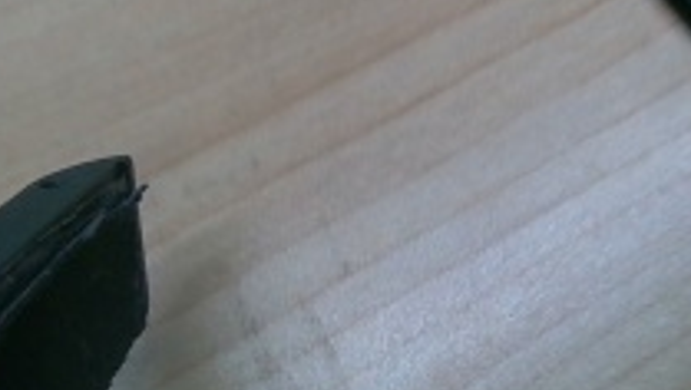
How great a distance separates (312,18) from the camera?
5.09 inches

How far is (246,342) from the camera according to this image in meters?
0.110

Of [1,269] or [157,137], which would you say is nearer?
[1,269]

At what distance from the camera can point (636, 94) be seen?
0.116 m

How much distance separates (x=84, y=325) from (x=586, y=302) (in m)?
0.069

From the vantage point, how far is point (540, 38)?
12.2cm

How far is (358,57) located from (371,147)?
1.7cm

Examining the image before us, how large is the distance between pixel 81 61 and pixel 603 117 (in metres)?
0.093

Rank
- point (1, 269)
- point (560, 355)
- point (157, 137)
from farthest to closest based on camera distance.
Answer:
point (157, 137)
point (560, 355)
point (1, 269)

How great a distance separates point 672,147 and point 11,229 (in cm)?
9.5

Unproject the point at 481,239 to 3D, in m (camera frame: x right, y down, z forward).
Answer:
(0.021, 0.007, 0.111)

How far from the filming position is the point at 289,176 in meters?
0.119

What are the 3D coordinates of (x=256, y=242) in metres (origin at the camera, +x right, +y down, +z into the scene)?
(-0.014, 0.007, 0.116)

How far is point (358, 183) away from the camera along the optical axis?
0.117 m

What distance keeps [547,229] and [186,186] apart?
0.059m

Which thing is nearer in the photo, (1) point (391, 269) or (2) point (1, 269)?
(2) point (1, 269)

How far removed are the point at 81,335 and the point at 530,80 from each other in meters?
0.080

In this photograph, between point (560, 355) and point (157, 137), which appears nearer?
point (560, 355)

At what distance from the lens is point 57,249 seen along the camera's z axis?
0.074 meters

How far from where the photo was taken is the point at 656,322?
103 mm

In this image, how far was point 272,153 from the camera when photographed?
12.0 centimetres

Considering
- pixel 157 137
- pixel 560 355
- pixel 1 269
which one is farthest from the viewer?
pixel 157 137

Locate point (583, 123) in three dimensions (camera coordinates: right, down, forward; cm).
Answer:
(3.9, -1.2, 11.6)
